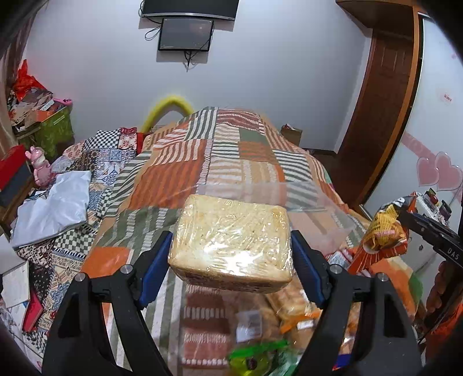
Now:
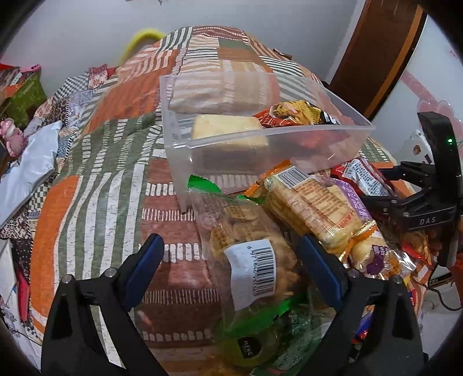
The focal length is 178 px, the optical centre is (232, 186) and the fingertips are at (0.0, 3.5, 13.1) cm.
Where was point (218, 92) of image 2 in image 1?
[239, 197]
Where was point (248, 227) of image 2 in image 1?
[251, 303]
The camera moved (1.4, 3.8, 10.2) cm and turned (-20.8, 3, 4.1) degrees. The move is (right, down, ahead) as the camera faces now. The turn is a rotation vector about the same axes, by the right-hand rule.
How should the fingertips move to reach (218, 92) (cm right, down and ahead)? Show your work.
In image 1: (239, 197)
Lens distortion: too large to triangulate
Estimated depth ≈ 25.6 cm
Right of the camera ≈ -2.1 cm
Down from the camera ≈ -15.1 cm
Offset = (right, down, depth) − fingertips = (-2.1, -15.1, 25.6) − (0.0, 3.5, 13.1) = (-2.1, -18.6, 12.5) cm
If I closed now, would that point be between the fingertips? no
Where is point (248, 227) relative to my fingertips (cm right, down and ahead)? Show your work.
In image 1: (251, 303)
Lens distortion: too large to triangulate
Estimated depth ≈ 11.4 cm
Right of the camera = (x − centre x) × depth / focal length = (248 − 232) × 11.4 / 178 = 1.0 cm
Down from the camera = (y − centre y) × depth / focal length = (227 − 186) × 11.4 / 178 = 2.6 cm
Offset = (right, down, depth) − fingertips = (1.0, 2.6, 11.4) − (0.0, 3.5, 13.1) = (1.0, -0.9, -1.7) cm
If I closed now, would that point be between the fingertips? maybe
